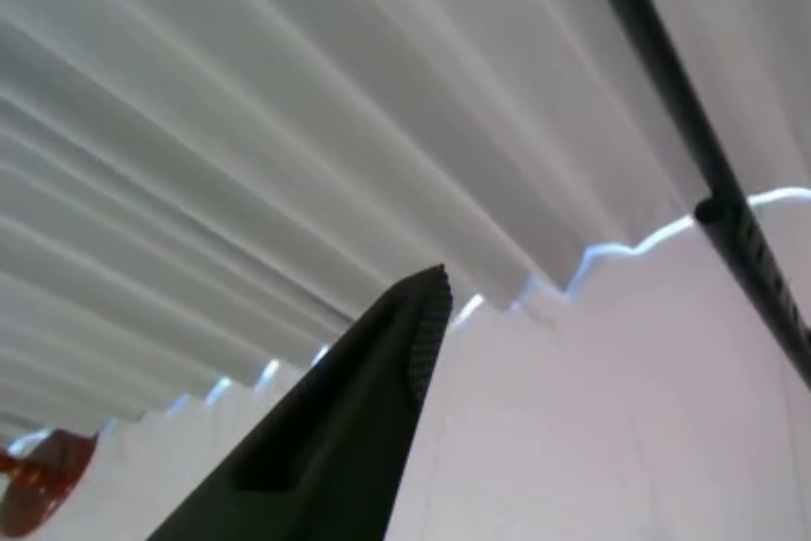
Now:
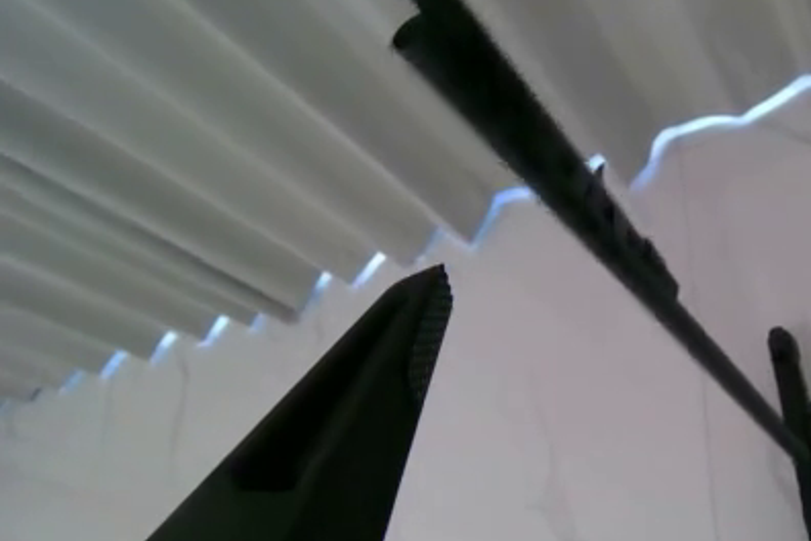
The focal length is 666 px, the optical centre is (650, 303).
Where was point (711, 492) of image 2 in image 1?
[804, 525]
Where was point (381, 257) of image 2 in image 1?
[479, 299]
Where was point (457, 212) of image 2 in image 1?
[551, 259]
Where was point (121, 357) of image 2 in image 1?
[226, 384]
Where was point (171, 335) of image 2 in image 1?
[274, 364]
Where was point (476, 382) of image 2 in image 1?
[575, 418]
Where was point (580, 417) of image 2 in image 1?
[678, 454]
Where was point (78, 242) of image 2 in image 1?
[214, 281]
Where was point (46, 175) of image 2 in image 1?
[203, 225]
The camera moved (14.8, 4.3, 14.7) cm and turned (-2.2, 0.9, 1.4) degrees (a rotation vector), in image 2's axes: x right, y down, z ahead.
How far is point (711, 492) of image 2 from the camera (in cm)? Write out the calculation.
Match in image 1: (804, 525)
Lens distortion: small
With the camera's turn undone = (804, 525) rotated by (2.2, -0.9, -1.4) degrees = (796, 493)
Shift in x = 796 - 711 = 85 px
Pixels from centre = 796 - 650 = 146 px
Depth = (focal length * move right - pixels from centre * move ahead) / shift = (666 * 14.8 - 146 * 14.7) / 85 = (9856.8 - 2146.2) / 85 = 7710.6 / 85 = 90.7 cm
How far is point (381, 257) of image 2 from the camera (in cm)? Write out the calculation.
Match in image 1: (479, 299)
Lens distortion: small
With the camera's turn undone = (479, 299) rotated by (2.2, -0.9, -1.4) degrees = (467, 278)
Shift in x = 467 - 381 = 86 px
Pixels from centre = 467 - 650 = -183 px
Depth = (focal length * move right - pixels from centre * move ahead) / shift = (666 * 14.8 - (-183) * 14.7) / 86 = (9856.8 - (-2690.1)) / 86 = 12546.9 / 86 = 145.9 cm
